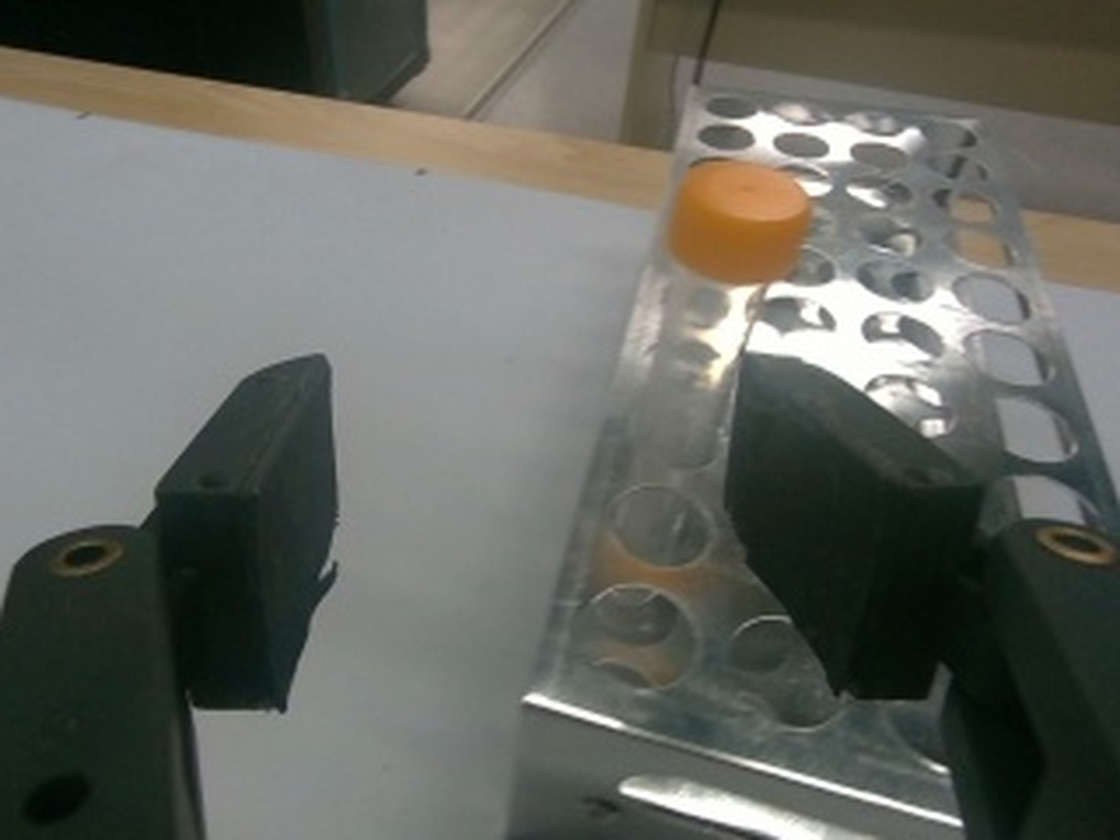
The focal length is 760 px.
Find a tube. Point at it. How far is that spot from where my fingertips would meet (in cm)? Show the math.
Where the fingertips would meet: at (538, 464), depth ≈ 11.2 cm
Tube: at (740, 222), depth ≈ 11.4 cm
Ahead = object depth - fingertip depth = 11.4 - 11.2 = 0.2 cm
Right of the fingertips ≈ 3.0 cm
Down from the fingertips ≈ -3.6 cm
Total distance = √(ahead² + right² + down²) = √(0.2² + 3.0² + (-3.6)²) = 4.7 cm
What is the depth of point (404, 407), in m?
0.263
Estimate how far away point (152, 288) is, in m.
0.309
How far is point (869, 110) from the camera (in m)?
0.261
